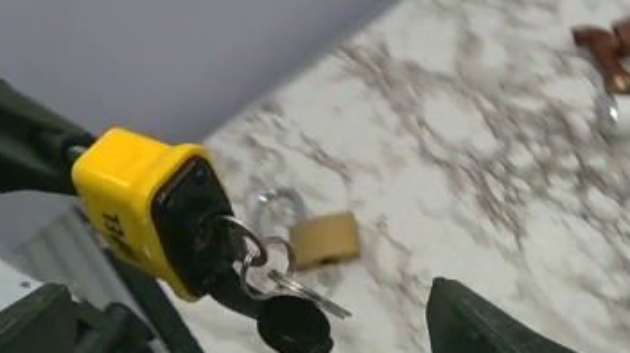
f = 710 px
### Checking: how far is the black-headed key at (293, 323) from my camera right now (cm)? Number only.
21.0

### Is the black-headed key at (293, 323) on the left or right of the gripper as seen in the photo?
right

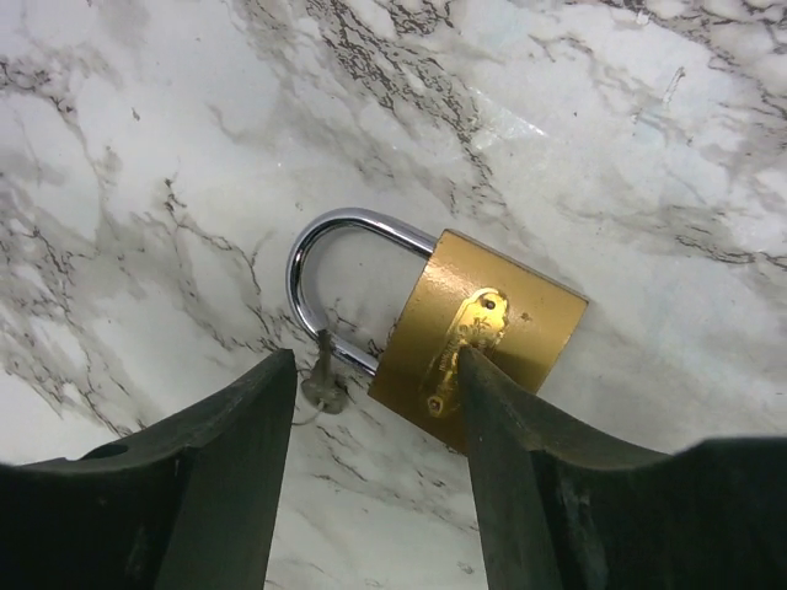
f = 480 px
### Checking: how far is the tiny grey key at (324, 384) from my camera right now (cm)? Number only.
19.3

### Is the tiny grey key at (324, 384) on the left or right of the gripper as seen in the photo?
left

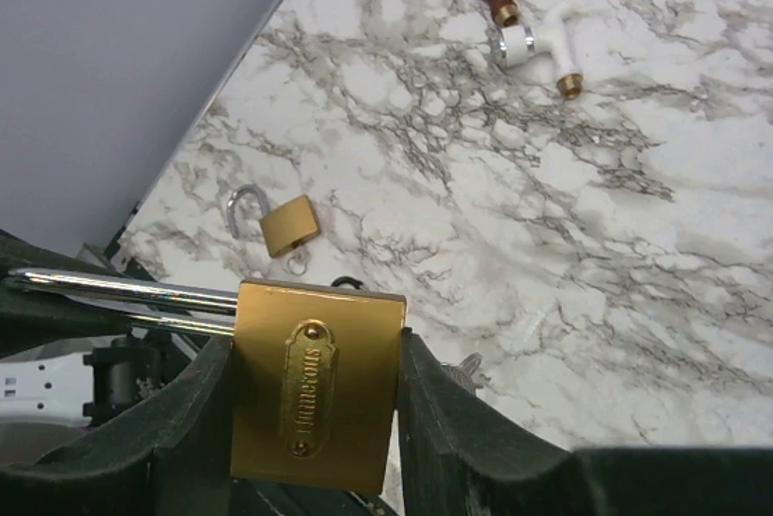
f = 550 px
### Checking: how far is the padlock at (316, 386) from my camera right now (cm)? Number only.
14.6

